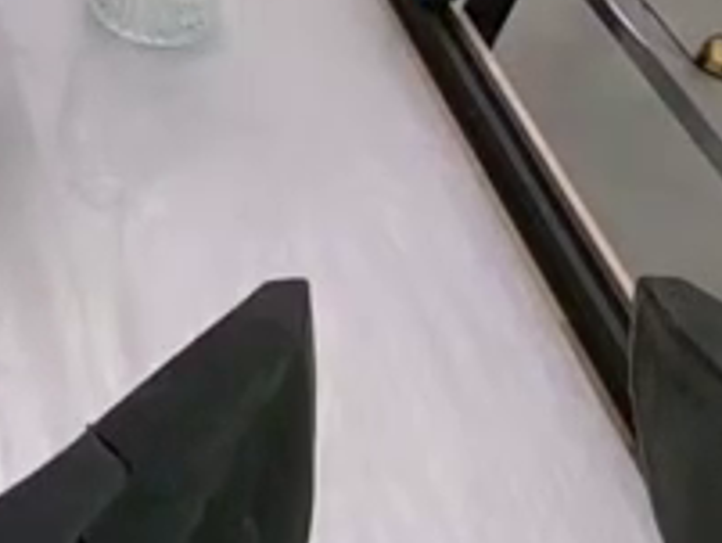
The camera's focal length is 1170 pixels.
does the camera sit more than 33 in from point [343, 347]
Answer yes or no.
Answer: No
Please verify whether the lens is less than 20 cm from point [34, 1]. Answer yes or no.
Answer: No
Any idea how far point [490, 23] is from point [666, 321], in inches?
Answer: 22.9 in
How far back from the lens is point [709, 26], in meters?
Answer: 2.535 m
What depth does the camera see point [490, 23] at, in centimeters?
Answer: 65.5 cm
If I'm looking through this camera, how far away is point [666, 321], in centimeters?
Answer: 9.6 cm
